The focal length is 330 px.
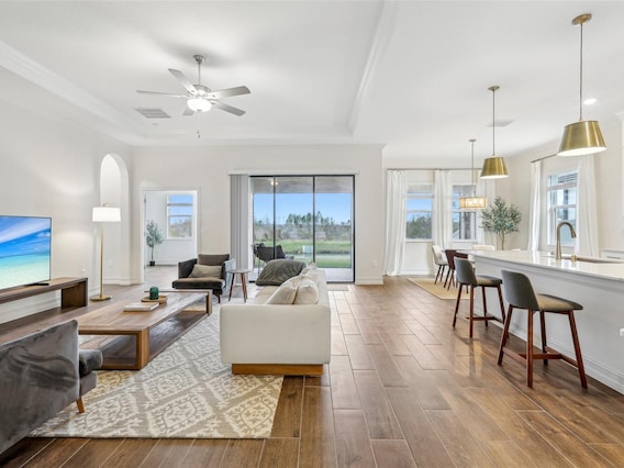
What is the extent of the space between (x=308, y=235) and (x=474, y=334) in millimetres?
4331

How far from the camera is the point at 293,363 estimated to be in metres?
2.69

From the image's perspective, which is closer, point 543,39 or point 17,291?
point 543,39

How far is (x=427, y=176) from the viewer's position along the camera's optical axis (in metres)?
8.54

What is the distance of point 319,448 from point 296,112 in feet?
16.1

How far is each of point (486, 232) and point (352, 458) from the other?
8039 millimetres

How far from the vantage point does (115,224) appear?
7.07 metres

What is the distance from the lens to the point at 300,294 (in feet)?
9.24

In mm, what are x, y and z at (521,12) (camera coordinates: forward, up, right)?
(2694, 1807, 1708)

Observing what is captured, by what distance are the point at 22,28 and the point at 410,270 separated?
817 cm

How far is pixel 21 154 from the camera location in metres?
4.50

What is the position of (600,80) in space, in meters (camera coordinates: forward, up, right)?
(4.03, 1.87, 3.51)

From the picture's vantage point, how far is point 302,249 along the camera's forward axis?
7.55 m

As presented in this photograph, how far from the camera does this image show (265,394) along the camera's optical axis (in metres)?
2.42

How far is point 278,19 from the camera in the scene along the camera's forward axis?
303 cm

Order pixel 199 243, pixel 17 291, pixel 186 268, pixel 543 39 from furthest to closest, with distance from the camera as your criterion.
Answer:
pixel 199 243 > pixel 186 268 > pixel 17 291 > pixel 543 39

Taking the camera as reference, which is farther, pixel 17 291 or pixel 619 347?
pixel 17 291

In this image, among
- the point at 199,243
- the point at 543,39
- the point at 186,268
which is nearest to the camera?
the point at 543,39

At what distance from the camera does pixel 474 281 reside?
3630 millimetres

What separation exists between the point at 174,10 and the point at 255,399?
3331mm

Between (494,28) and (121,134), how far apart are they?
6317 millimetres

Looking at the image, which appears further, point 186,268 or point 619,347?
point 186,268

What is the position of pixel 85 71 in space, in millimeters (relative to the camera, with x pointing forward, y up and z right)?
(4100, 2041, -2859)
